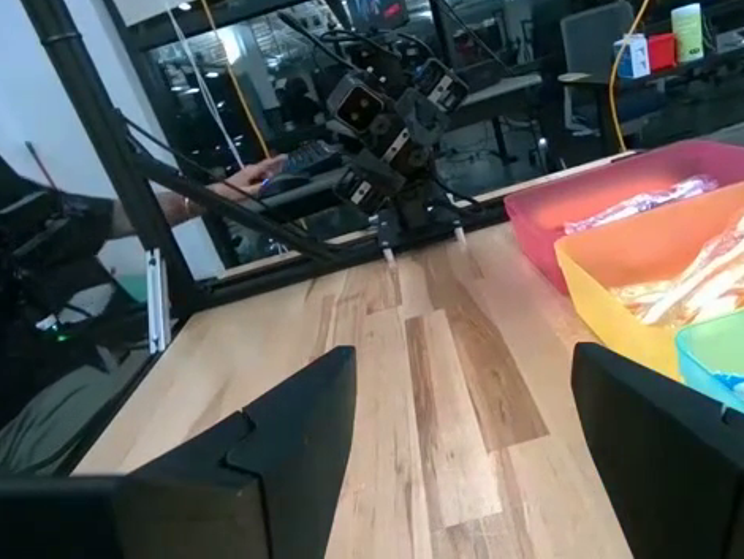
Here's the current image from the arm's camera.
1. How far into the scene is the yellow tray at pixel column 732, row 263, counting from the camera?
41.4 cm.
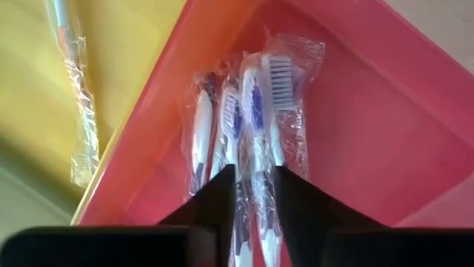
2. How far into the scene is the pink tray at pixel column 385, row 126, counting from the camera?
14.6 cm.
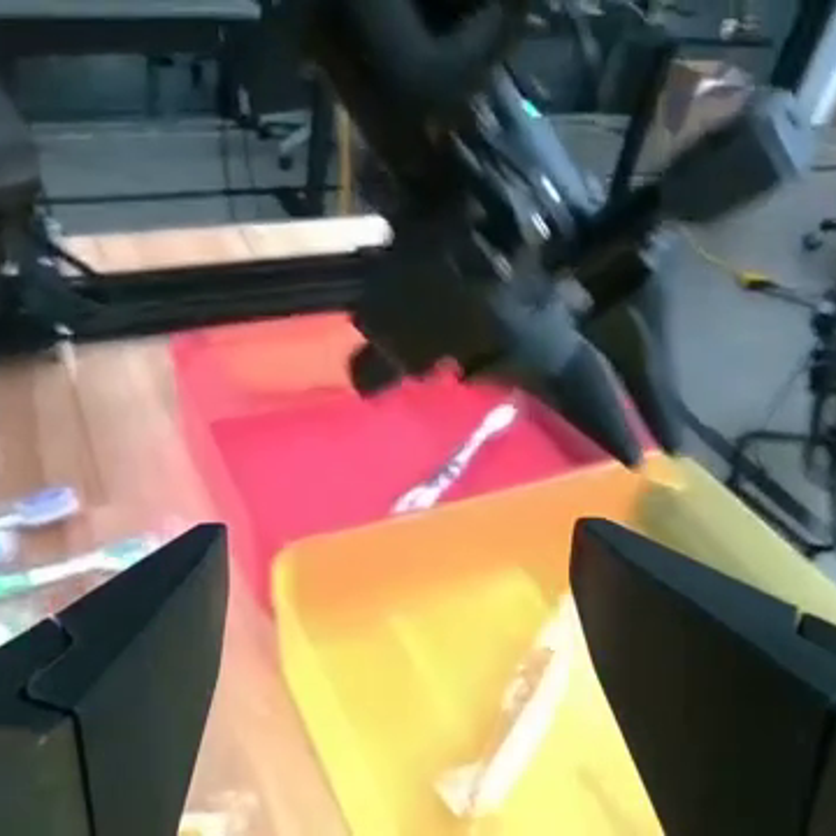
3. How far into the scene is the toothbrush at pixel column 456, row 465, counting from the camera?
48.6 cm.
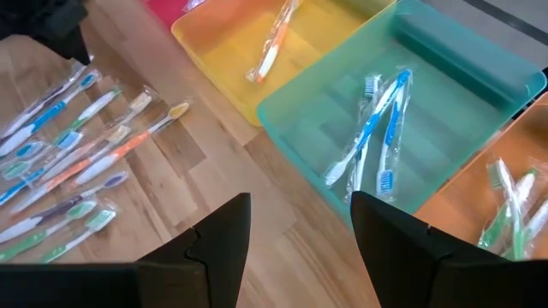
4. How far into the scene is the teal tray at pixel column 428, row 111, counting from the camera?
35.0 cm.
